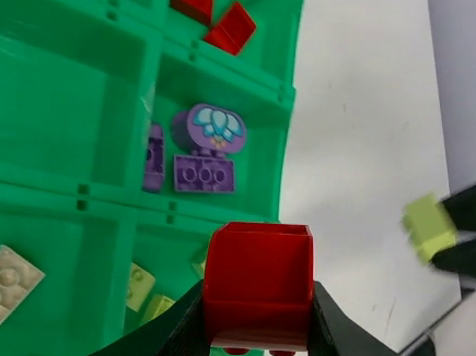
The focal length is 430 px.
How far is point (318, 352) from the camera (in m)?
0.101
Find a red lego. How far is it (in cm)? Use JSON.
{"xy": [230, 35], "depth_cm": 39.9}
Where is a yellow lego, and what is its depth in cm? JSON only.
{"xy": [160, 300], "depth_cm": 36.1}
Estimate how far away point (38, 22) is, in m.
0.271
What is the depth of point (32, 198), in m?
0.237
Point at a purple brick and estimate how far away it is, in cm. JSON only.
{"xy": [196, 173], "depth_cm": 37.3}
